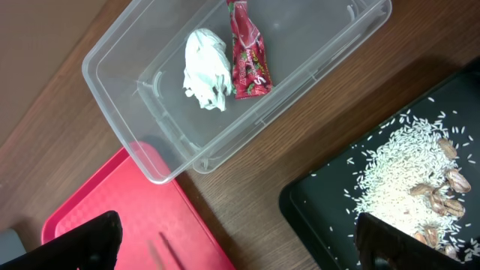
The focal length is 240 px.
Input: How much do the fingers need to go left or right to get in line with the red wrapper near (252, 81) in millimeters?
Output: right: 17
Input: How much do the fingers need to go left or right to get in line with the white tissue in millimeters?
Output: left: 41
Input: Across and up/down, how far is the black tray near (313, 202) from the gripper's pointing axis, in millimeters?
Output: right: 95; down: 133
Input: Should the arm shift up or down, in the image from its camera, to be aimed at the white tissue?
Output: up
